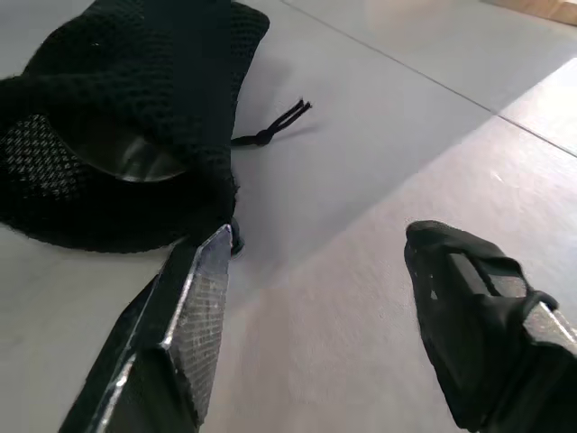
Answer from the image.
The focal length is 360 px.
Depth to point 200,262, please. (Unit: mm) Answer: 74 millimeters
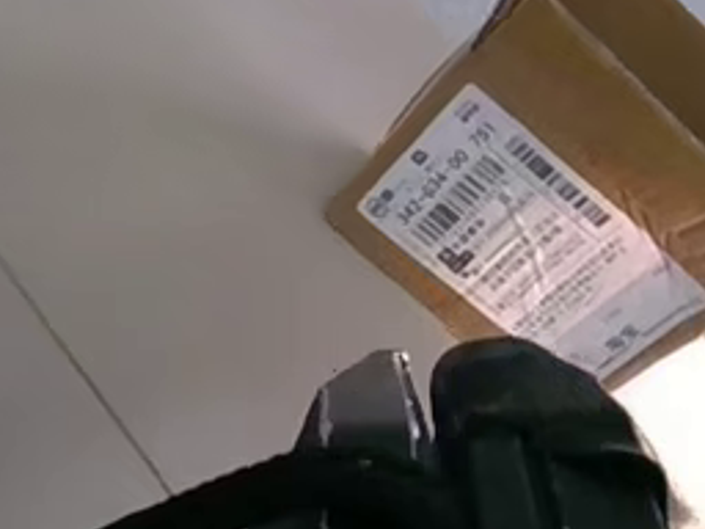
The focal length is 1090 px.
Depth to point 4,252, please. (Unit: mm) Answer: 286 millimeters
